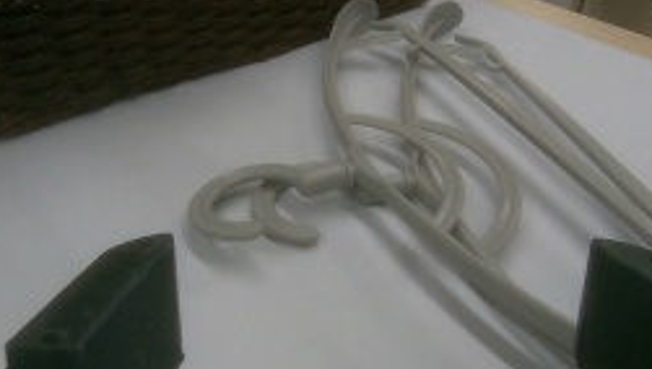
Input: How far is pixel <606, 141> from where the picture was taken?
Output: 34.6 cm.
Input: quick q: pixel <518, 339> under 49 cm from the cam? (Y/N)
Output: Y
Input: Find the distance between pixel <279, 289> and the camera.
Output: The camera is 24.9 cm from pixel <279, 289>.
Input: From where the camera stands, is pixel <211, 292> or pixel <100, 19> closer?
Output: Closer: pixel <211, 292>
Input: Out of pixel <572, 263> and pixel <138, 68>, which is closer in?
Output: That's pixel <572, 263>.
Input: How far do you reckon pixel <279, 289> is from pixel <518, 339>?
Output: That's roughly 10.3 cm.
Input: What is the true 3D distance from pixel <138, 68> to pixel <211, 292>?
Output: About 19.1 cm.
